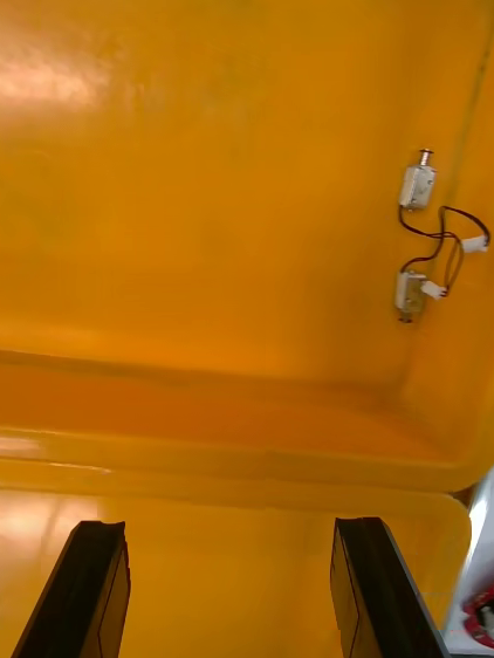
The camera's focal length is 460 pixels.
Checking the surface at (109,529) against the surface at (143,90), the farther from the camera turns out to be the surface at (143,90).
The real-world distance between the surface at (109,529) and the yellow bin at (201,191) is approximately 16.8 cm.
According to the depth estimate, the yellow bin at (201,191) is 22.4 cm from the camera.
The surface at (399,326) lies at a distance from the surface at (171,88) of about 17.0 cm.
